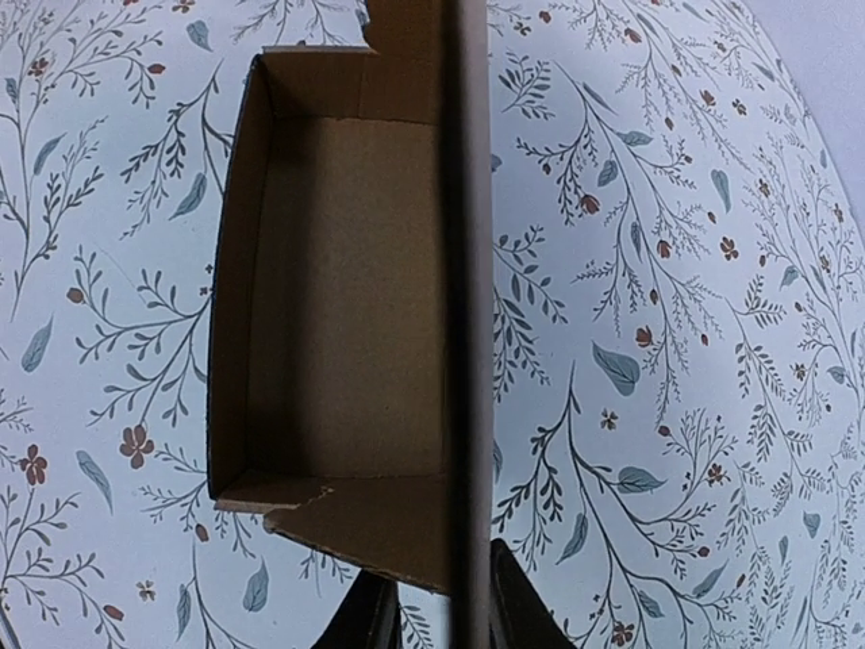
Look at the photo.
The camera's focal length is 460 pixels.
the cardboard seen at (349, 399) left/right from fingers = 0.037 m to the left
TCP to the cardboard along tool axis = 0.097 m
